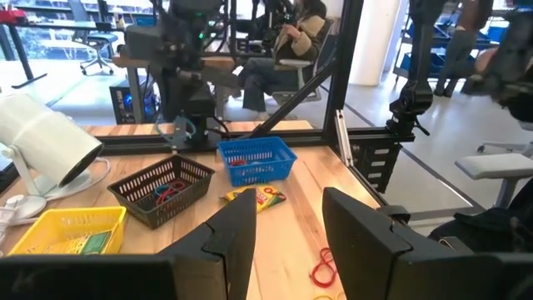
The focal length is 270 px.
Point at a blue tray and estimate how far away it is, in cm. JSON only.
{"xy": [251, 167], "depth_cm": 55.1}
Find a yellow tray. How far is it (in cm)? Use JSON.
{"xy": [62, 226], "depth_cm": 40.1}
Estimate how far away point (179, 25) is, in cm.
37.0
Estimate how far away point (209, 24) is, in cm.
39.7
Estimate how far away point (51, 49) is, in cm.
356.9
